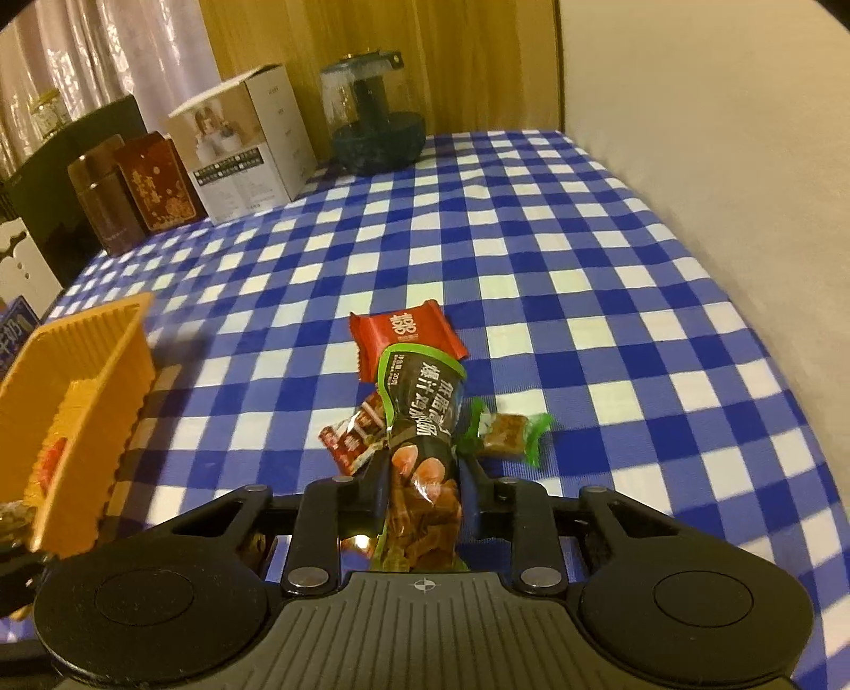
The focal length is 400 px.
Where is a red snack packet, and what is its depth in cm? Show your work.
Pixel: (423, 324)
Edges: (358, 348), (453, 329)
Size in the image = √((453 - 358)² + (348 - 329)²) = 97 px
Real size ≈ 6.0 cm
Distance from the camera = focal length · real size / size in the image = 400 · 6.0 / 97 = 24.7 cm
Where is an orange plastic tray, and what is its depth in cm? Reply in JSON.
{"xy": [104, 379], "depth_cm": 20.3}
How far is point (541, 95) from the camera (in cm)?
47.5
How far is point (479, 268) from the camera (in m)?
0.300
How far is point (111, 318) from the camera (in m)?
0.266
